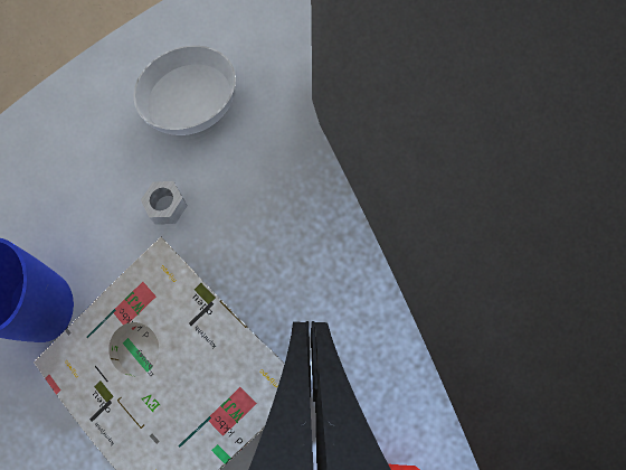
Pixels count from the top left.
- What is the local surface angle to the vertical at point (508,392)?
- 0°
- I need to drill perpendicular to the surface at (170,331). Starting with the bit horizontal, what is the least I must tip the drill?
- 90°
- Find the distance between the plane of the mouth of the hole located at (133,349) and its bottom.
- 1 centimetre
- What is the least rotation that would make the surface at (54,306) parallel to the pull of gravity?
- 4°
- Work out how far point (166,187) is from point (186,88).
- 7 centimetres
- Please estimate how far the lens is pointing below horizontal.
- 71°
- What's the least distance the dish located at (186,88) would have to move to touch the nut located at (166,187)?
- 3 centimetres
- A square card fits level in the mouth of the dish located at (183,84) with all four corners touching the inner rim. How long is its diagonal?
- 6 centimetres
